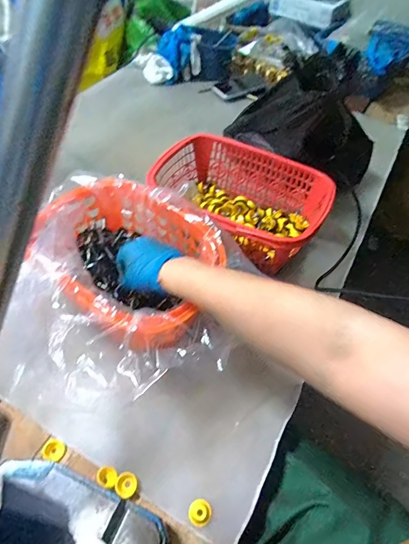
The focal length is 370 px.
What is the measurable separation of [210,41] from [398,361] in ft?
3.551

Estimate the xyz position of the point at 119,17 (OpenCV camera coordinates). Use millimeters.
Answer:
(-285, -856, 1250)

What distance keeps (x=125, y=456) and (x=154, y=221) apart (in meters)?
0.318

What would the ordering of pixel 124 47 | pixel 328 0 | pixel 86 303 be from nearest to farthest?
pixel 86 303, pixel 328 0, pixel 124 47

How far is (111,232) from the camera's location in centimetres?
59.4

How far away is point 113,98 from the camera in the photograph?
90.1 cm

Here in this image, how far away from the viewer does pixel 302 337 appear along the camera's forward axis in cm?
32.5

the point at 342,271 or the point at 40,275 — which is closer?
the point at 40,275

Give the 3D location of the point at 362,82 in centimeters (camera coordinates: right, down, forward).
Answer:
(43.6, -52.3, 102.7)

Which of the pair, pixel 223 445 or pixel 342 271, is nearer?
pixel 223 445

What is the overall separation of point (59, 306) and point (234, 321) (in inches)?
7.75

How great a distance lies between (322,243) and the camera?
68.3 cm

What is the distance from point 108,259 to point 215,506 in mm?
352

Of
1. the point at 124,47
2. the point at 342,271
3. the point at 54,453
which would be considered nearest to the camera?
the point at 54,453

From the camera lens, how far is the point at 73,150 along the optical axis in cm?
78.4

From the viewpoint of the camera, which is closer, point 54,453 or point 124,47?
point 54,453

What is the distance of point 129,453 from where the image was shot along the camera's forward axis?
0.446 m

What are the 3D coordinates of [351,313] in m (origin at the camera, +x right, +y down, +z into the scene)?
(0.124, 0.035, 0.314)

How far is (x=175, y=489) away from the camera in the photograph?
1.416 feet

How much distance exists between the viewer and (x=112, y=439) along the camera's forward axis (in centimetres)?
45.2

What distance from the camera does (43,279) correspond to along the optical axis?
43.0 cm

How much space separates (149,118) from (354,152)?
462 mm

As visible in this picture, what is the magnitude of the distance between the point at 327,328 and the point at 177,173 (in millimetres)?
456
